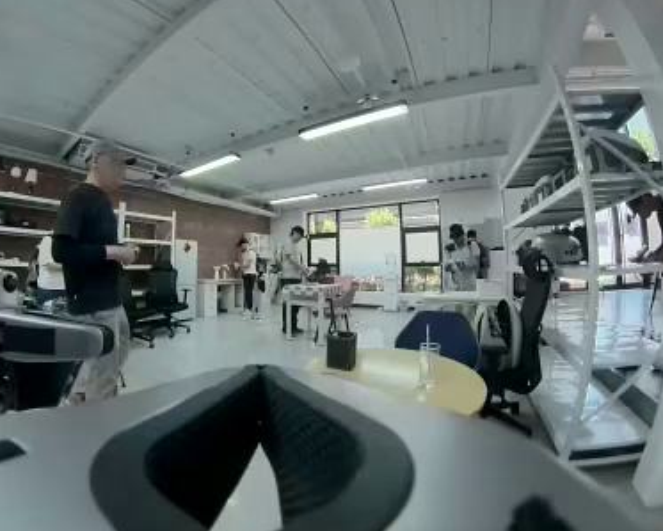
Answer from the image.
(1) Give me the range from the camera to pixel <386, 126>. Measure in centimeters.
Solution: 351.7 cm.
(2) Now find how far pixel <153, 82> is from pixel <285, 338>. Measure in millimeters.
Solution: 3789 mm.
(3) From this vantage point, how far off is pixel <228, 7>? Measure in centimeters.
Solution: 134.0 cm.
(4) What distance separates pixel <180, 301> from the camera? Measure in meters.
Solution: 4.170 m.
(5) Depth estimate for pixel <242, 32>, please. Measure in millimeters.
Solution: 1622 mm.
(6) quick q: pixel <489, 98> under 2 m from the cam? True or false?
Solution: False.
